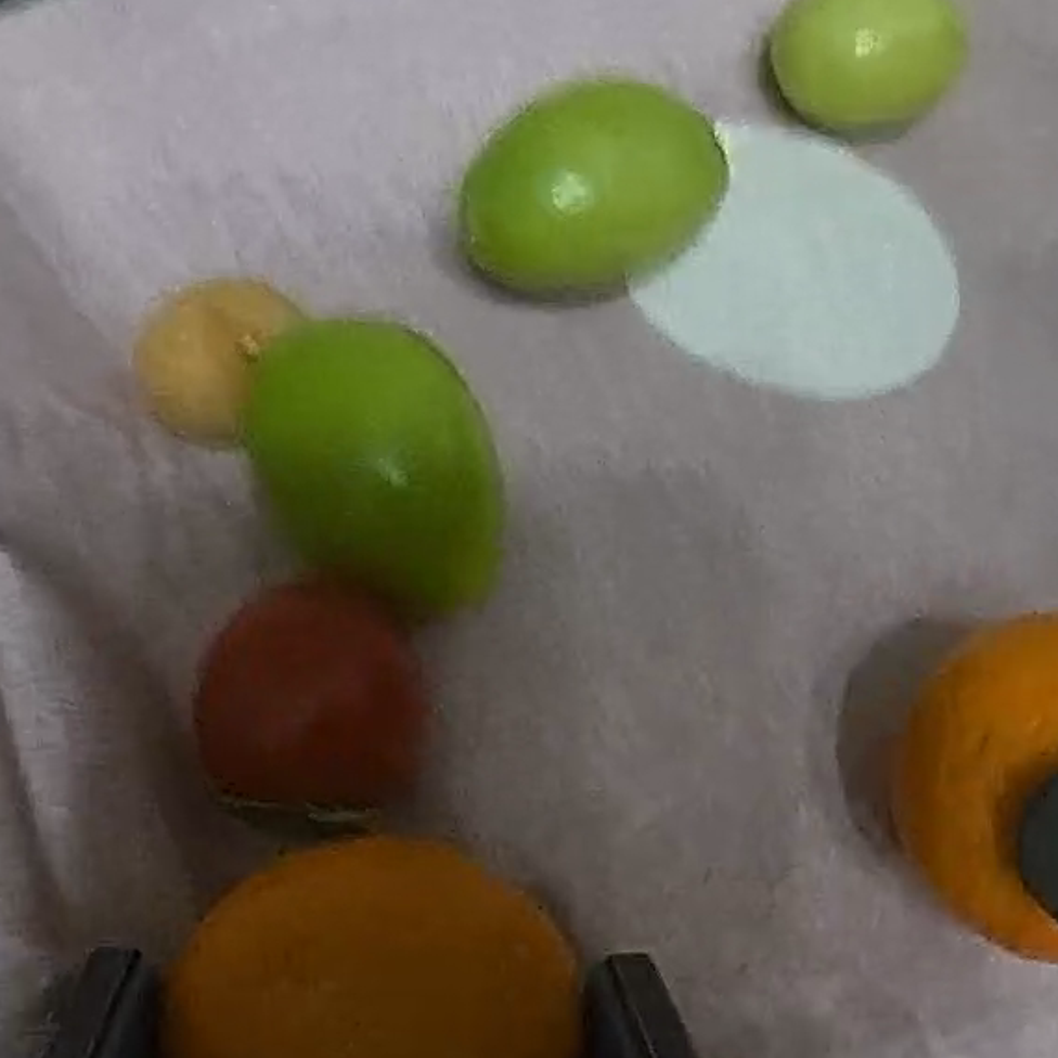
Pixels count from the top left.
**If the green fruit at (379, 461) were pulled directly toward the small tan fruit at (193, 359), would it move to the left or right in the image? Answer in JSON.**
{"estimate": "left"}

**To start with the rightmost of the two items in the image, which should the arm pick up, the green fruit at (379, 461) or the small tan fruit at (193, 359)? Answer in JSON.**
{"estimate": "the green fruit"}

